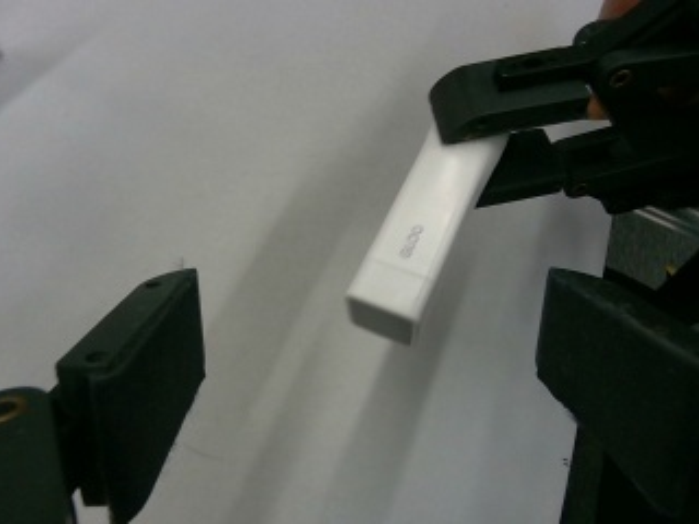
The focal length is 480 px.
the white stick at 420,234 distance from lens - 124 mm
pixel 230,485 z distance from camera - 157 mm
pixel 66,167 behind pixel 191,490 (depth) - 50 mm
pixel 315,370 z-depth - 184 mm
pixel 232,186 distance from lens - 218 mm
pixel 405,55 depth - 293 mm
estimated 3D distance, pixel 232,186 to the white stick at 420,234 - 122 mm
